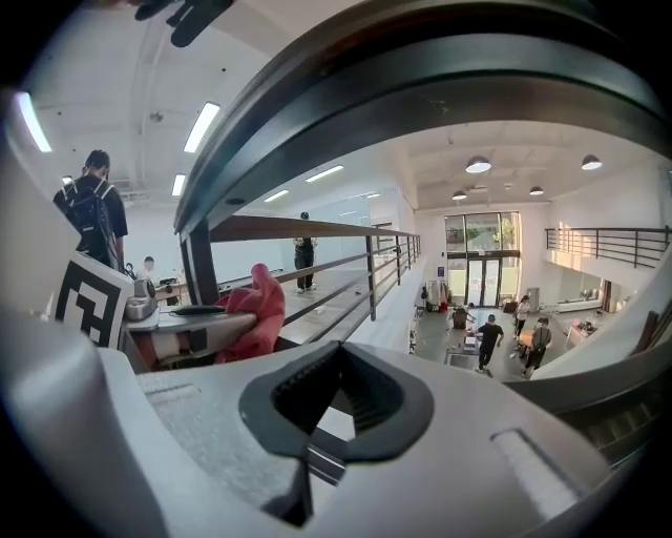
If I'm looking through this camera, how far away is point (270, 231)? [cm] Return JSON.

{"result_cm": 50.0}

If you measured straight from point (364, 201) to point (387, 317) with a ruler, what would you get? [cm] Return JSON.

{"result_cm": 375.1}

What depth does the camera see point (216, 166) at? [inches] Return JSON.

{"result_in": 4.4}

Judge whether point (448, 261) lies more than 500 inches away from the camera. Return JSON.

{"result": false}

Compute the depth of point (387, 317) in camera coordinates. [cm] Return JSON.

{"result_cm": 143.0}

